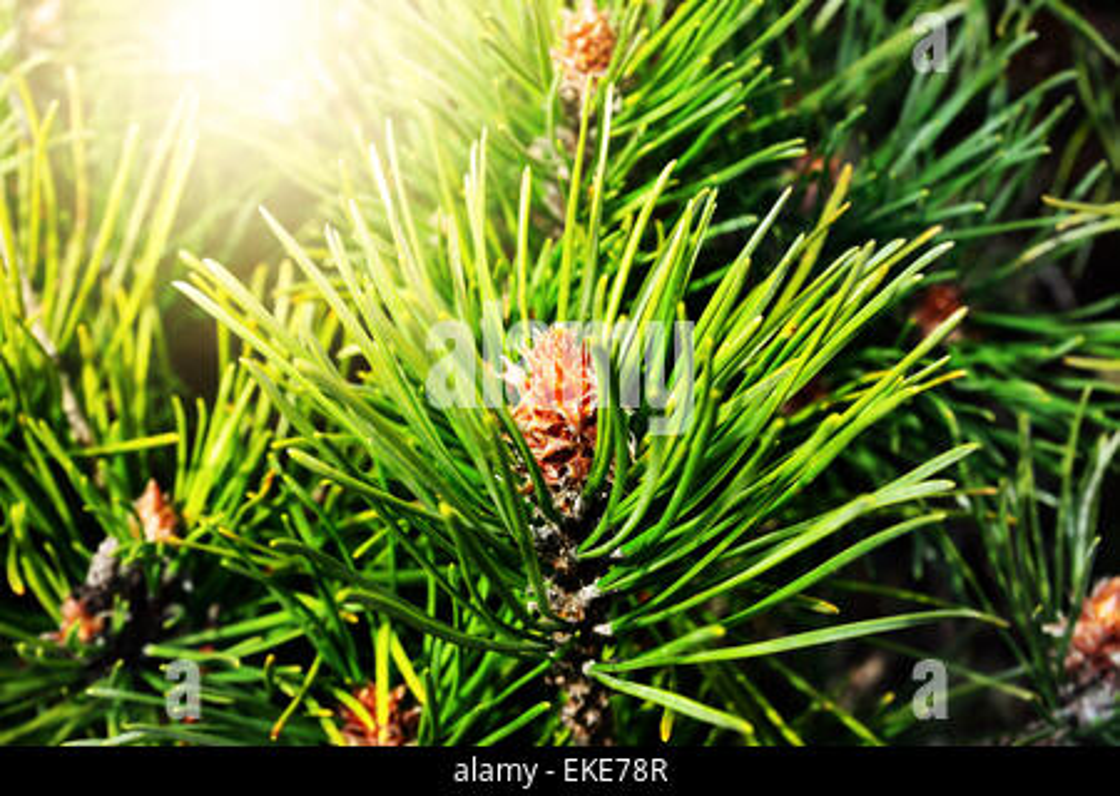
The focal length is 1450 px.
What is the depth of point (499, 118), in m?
0.18
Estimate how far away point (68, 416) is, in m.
0.19
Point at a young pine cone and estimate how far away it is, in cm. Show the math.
Pixel: (558, 411)
Endpoints: (551, 329), (568, 516)
Span in the image = √((568 − 551)² + (516 − 329)²) = 188 px
True span ≈ 2.0 cm
Depth = focal length × true span ÷ span in the image = 1450 × 2.0 ÷ 188 = 15.4 cm
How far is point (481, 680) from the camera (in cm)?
17.3
